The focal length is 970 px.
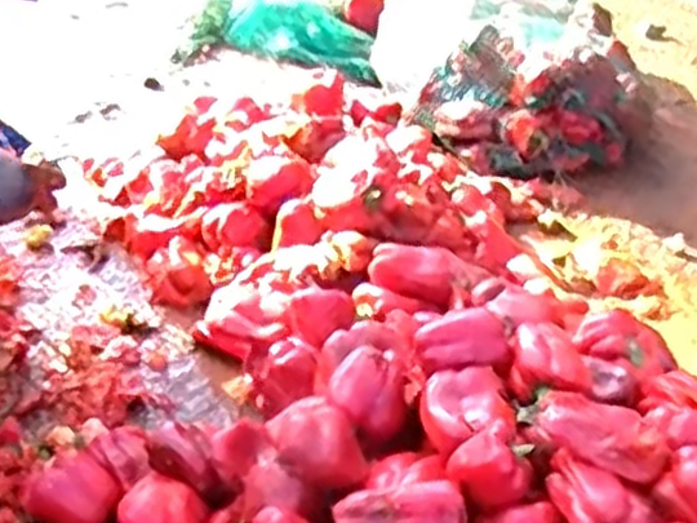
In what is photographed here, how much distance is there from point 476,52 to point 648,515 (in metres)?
0.69

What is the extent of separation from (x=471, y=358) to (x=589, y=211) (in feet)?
1.78

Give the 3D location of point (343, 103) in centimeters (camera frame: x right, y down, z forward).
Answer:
(-0.6, -21.1, 131.2)

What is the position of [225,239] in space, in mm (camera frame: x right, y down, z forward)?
(-135, -24, 1067)

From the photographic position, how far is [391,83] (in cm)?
130.3

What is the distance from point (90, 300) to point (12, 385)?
15.2 cm

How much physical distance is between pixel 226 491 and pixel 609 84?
0.68 m

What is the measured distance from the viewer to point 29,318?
1.02 metres

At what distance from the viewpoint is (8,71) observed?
109.3 cm

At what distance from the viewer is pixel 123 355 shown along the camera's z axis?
1.01 metres

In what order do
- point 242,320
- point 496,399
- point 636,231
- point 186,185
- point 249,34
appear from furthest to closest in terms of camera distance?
point 249,34 > point 636,231 > point 186,185 > point 242,320 > point 496,399

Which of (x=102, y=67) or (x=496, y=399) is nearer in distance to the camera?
(x=496, y=399)

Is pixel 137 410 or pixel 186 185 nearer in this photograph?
pixel 137 410

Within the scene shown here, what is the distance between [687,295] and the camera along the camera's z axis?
114.5cm

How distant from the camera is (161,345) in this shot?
1031mm

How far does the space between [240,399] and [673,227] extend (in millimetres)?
593

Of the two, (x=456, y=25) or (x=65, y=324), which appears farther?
(x=456, y=25)

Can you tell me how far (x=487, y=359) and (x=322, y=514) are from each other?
6.92 inches

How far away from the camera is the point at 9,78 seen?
110.0 cm

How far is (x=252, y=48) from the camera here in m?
1.36

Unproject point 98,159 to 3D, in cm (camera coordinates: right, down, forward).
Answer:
(-31.3, -12.8, 121.8)

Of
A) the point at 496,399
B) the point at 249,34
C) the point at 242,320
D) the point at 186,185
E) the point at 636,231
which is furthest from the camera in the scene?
the point at 249,34

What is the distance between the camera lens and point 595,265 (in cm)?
116.1
